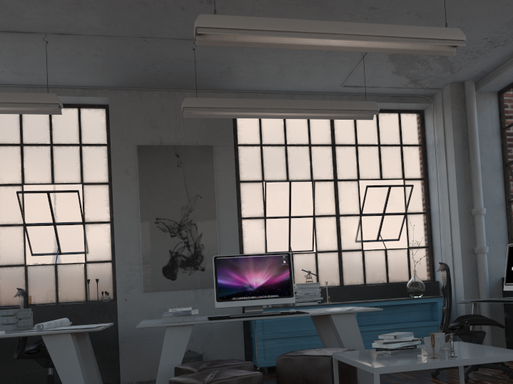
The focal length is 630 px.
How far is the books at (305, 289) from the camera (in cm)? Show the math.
Endpoints: (294, 289), (320, 289)
Actual span: about 31.1 cm
Span in the image = 320 - 294 = 26 px
Distance = focal length * actual span / span in the image = 630 * 31.1 / 26 = 753.6 cm
